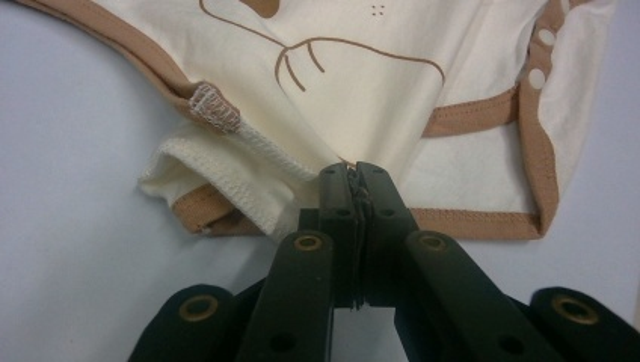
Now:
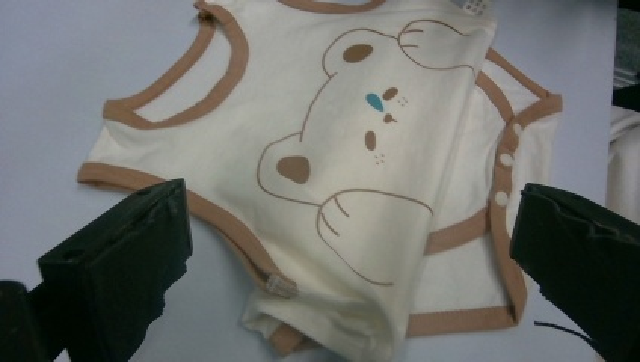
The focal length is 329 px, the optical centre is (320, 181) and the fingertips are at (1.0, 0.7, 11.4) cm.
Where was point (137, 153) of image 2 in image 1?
out of view
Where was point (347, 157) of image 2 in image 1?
[334, 0]
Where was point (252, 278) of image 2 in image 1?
[167, 98]
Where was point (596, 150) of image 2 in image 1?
out of view
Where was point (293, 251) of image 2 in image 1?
[236, 92]
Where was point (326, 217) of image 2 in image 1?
[292, 64]
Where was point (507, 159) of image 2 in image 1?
[549, 36]
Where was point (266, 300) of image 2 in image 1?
[183, 140]
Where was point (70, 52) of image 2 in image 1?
out of view
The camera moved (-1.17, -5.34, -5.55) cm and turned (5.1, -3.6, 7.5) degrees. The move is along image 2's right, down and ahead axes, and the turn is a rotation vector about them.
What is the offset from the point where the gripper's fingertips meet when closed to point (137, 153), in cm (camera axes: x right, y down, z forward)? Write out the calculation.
Same point in image 1: out of view, so can't triangulate
Estimated depth: about 20.6 cm
Right of the camera = (x - centre x) * depth / focal length = (137 - 320) * 20.6 / 329 = -11.5 cm
Down from the camera = (y - centre y) * depth / focal length = (153 - 181) * 20.6 / 329 = -1.8 cm
Offset = (right, down, depth) - fingertips = (-11.5, -1.8, 20.6) - (1.0, 0.7, 11.4) = (-12.5, -2.5, 9.2) cm
Between the fingers? no
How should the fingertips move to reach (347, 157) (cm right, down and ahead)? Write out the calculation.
Same point in image 1: (334, 0)
Lens distortion: small
Corrected for the turn = (334, 0) rotated by (-5.1, 3.6, -7.5) degrees = (333, 34)
Parallax in y = 34 - 157 = -123 px
Pixels from centre = 34 - 181 = -147 px
Depth = (focal length * move down - pixels from centre * move ahead) / parallax = (329 * (-5.34) - (-147) * (-5.55)) / (-123) = (-1756.86 - 815.85) / (-123) = -2572.71 / (-123) = 20.9 cm
Right of the camera = (x - centre x) * depth / focal length = (347 - 320) * 20.9 / 329 = 1.7 cm
Down from the camera = (y - centre y) * depth / focal length = (157 - 181) * 20.9 / 329 = -1.5 cm
Offset = (right, down, depth) - fingertips = (1.7, -1.5, 20.9) - (1.0, 0.7, 11.4) = (0.7, -2.2, 9.5) cm
Between the fingers? no
